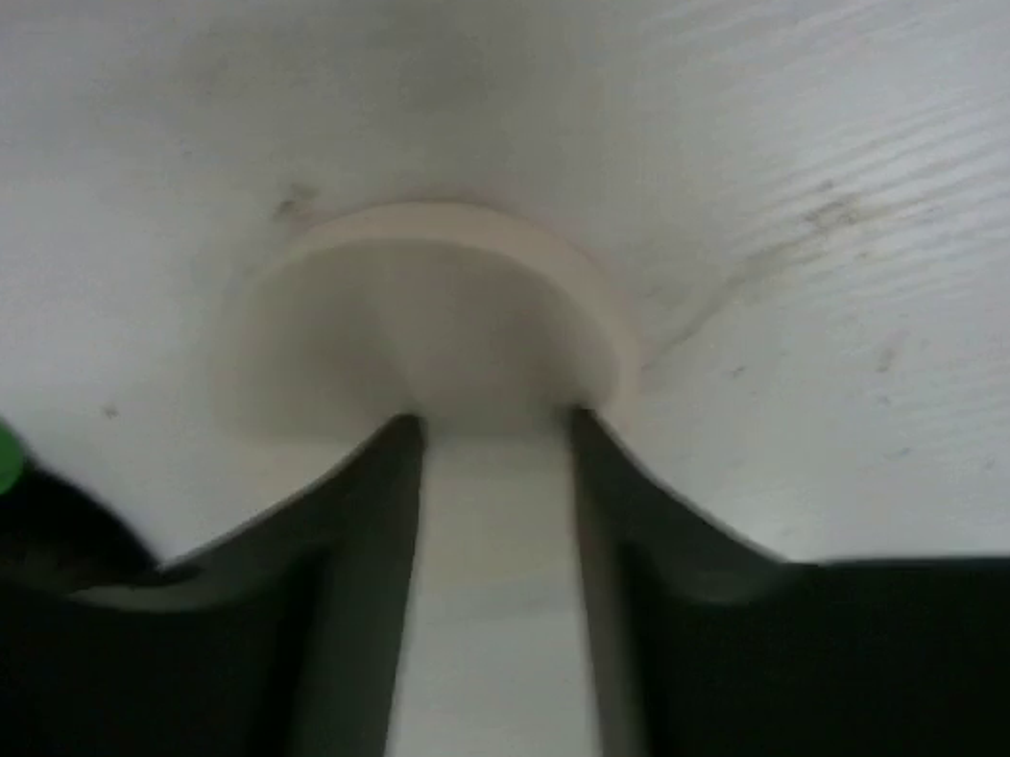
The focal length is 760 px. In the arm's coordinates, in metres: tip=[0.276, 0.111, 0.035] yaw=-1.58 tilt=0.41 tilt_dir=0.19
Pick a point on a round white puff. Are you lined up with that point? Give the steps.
Round white puff: at (432, 316)
Spot straight below the gripper: (502, 397)
Error right in the picture ≈ -0.013 m
Error up in the picture ≈ 0.019 m
Picture right, in the arm's axes = (cos(yaw), sin(yaw)) = (cos(-1.58), sin(-1.58)) = (-0.009, -1.000)
Picture up, in the arm's axes = (-sin(yaw), cos(yaw)) = (1.000, -0.009)
Move = error right × picture right + error up × picture up = -0.013 × (-0.009, -1.000) + 0.019 × (1.000, -0.009) = (0.019, 0.013) m
Goal = tip + move = (0.276, 0.111) + (0.019, 0.013) = (0.295, 0.124) m
Length of the move = √(0.019² + 0.013²) = 0.023 m
Lined up (within 0.02 m)? 0.023 ≥ 0.02, so no
